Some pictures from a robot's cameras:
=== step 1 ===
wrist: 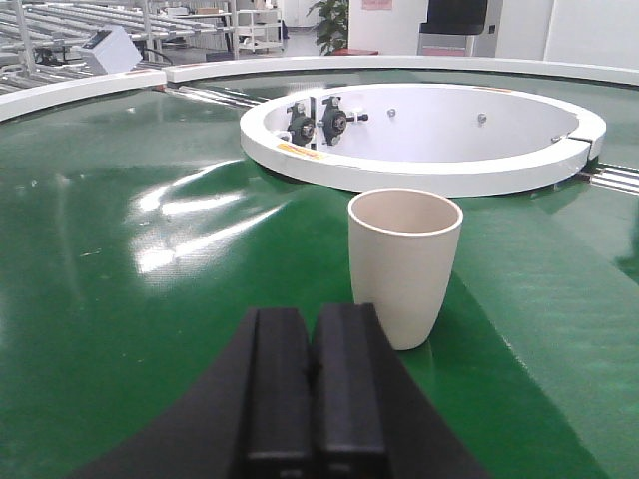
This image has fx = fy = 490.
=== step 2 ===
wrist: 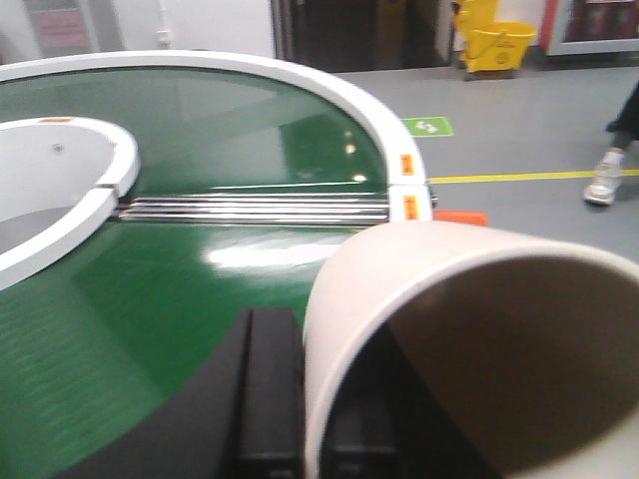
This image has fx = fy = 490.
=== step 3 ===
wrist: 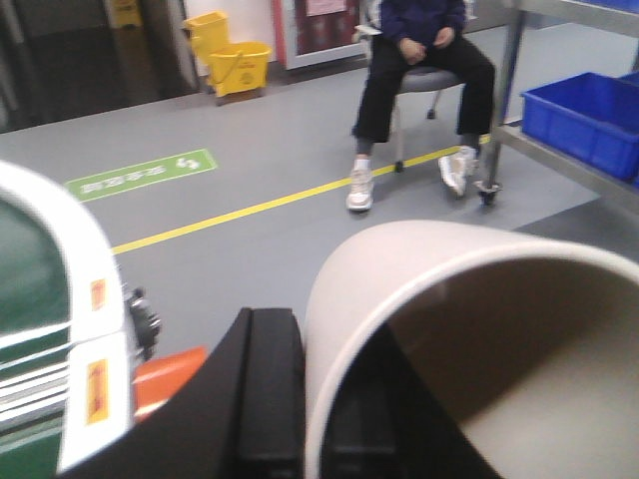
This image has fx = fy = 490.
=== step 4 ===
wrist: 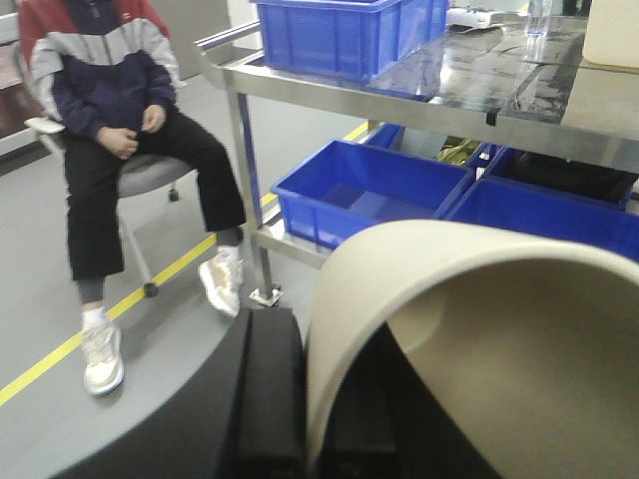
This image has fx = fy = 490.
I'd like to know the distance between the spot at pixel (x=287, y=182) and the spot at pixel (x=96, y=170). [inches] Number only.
27.4
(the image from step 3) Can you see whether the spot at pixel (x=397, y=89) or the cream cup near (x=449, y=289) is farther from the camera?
spot at pixel (x=397, y=89)
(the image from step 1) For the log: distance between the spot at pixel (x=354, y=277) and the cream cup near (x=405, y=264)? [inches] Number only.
1.9
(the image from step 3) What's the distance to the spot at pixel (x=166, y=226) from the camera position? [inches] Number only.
89.9
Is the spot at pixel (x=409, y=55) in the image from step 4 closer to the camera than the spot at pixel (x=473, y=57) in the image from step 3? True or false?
true
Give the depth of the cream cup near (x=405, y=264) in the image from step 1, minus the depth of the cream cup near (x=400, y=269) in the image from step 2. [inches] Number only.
8.1
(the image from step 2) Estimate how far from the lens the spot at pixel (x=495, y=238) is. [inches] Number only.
4.2
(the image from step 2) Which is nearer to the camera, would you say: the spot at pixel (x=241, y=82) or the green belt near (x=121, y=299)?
green belt near (x=121, y=299)
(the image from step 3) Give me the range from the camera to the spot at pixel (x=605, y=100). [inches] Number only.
74.5
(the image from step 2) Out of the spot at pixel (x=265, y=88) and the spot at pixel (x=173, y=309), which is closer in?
spot at pixel (x=173, y=309)
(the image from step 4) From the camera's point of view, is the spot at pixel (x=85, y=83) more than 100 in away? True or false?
false
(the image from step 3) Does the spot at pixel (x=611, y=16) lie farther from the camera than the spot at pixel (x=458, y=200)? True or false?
false
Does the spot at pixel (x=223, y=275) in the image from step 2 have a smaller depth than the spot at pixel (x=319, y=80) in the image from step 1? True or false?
true
